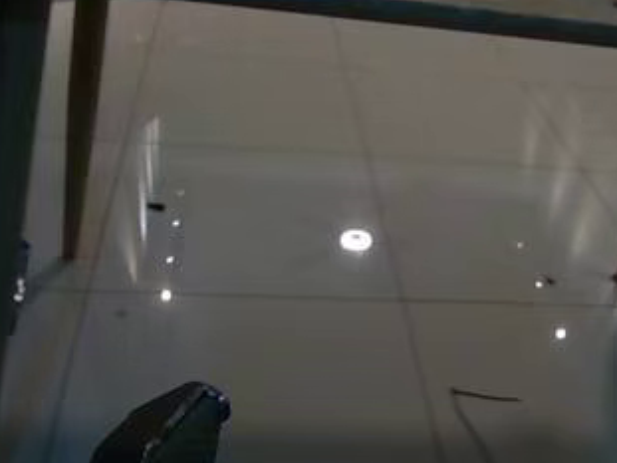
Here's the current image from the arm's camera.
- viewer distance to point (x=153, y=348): 1.25 m
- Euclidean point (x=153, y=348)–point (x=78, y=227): 0.27 m
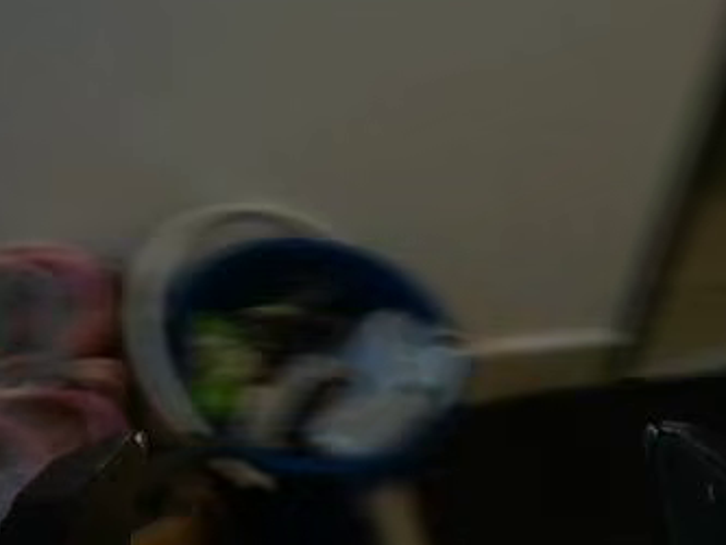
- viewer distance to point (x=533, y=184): 0.96 m
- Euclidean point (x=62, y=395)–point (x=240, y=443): 0.15 m
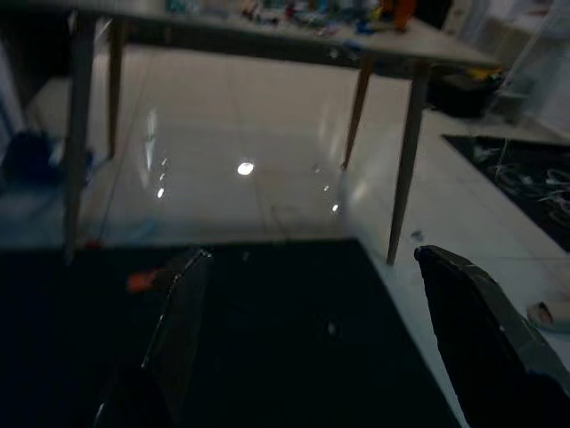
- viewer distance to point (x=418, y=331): 1.05 m
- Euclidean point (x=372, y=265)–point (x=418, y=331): 0.26 m
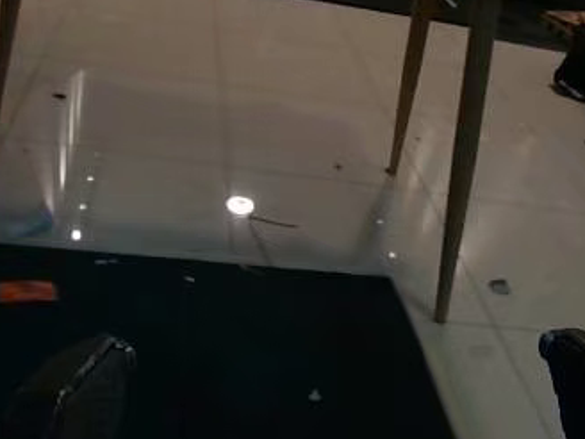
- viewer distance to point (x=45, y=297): 1.26 m
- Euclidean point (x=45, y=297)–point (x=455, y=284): 0.84 m
